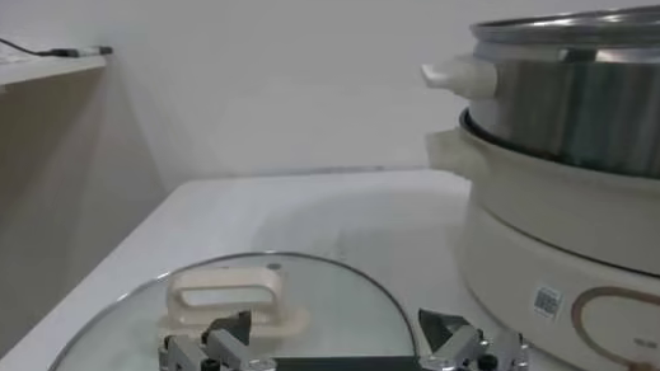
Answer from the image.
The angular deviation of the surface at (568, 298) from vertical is 5°.
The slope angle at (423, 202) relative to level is 0°.
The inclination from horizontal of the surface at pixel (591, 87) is 87°.
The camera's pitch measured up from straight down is 69°.
